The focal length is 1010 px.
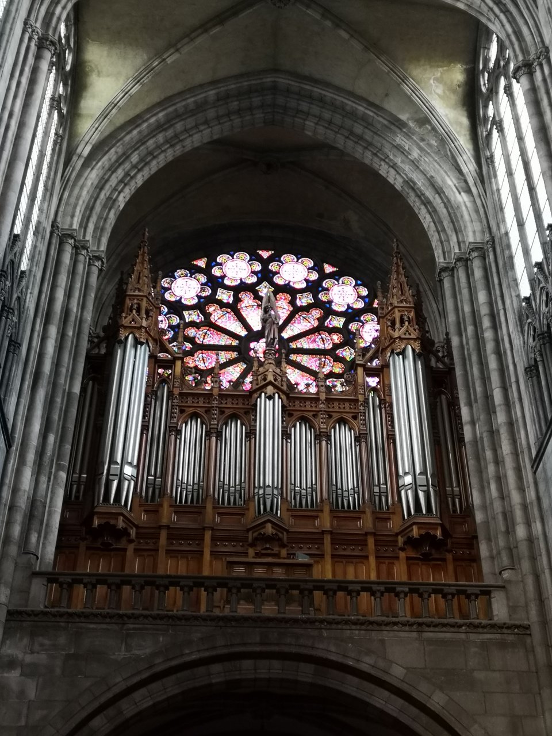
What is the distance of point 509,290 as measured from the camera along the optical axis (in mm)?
13578

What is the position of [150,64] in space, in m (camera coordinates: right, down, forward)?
(-2.01, -4.85, 16.08)

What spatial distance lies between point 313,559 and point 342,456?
1809mm

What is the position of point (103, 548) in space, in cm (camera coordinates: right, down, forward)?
(-238, 249, 1388)

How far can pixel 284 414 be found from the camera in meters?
15.5

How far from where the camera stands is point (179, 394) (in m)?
15.7

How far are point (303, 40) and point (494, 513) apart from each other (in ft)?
28.1

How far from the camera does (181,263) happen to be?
1970cm

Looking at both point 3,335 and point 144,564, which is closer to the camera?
point 3,335

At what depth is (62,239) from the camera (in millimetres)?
14758

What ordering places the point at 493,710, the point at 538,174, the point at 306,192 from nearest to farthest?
the point at 493,710 < the point at 538,174 < the point at 306,192

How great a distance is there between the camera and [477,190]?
15453 millimetres

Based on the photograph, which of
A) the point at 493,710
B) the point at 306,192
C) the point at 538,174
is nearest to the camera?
the point at 493,710

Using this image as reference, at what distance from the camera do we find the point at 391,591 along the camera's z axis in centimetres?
1189

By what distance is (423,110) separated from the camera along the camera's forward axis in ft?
53.3

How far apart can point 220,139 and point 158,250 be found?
2510 millimetres

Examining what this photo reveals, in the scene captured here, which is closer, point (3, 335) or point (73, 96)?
point (3, 335)

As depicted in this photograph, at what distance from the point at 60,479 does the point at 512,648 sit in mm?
5879

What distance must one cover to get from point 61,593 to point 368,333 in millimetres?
8992

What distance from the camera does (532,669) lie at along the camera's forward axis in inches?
435

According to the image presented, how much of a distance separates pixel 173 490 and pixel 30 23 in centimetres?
659

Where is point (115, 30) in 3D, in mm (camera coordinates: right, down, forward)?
(-2558, -5376, 16016)
